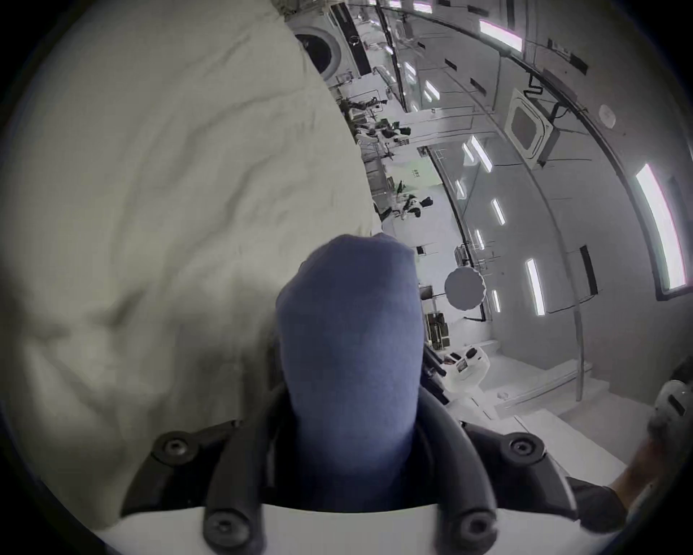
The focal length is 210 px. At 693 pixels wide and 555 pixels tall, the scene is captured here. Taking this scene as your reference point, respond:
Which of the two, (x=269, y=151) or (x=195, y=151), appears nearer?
(x=195, y=151)

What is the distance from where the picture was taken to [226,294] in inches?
4.95

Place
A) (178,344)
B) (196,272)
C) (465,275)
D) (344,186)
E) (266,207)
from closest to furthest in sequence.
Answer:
(178,344), (196,272), (266,207), (344,186), (465,275)

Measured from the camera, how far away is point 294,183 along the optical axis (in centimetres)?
24.5

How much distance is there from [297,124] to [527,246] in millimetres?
6468

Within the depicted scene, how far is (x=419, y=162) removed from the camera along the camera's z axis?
16.164ft

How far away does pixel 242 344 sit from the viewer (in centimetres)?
12.9

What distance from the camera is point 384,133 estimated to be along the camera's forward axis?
3657mm

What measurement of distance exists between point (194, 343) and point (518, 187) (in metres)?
6.778

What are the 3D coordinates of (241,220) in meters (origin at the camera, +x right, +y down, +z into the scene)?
(-0.086, -0.047, 0.150)

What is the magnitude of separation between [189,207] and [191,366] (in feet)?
0.316

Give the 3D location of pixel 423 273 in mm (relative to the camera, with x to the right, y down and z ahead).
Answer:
(2557, -145, 6519)

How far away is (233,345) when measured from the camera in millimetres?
122

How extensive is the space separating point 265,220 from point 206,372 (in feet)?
0.460

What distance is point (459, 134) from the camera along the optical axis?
527.8 centimetres

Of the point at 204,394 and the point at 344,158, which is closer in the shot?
the point at 204,394

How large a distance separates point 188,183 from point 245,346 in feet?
0.395

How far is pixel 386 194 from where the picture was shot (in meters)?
4.800

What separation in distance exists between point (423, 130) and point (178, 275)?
7.590m

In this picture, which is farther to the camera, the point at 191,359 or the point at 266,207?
the point at 266,207

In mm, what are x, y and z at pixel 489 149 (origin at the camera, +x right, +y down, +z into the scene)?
(5170, -4646, 5284)

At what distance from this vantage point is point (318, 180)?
1.089 feet

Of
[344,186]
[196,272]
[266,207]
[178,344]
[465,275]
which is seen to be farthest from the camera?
[465,275]
